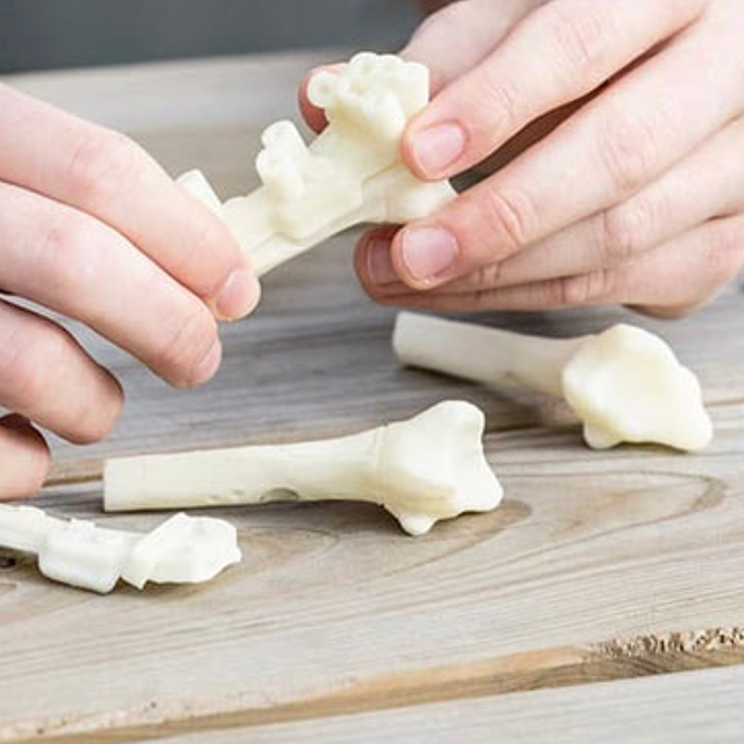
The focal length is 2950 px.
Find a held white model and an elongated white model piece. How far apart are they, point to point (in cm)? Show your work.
Held white model: pixel (333, 165), depth ≈ 61.6 cm
Elongated white model piece: pixel (327, 471), depth ≈ 60.4 cm
Gap across the image ≈ 6.3 cm
Depth gap = 61.6 − 60.4 = 1.2 cm
Distance = √(gap across the image² + depth gap²) = √(6.3² + 1.2²) = 6.4 cm
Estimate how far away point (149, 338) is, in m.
0.59
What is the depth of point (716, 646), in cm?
55.7
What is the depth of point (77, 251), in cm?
57.8
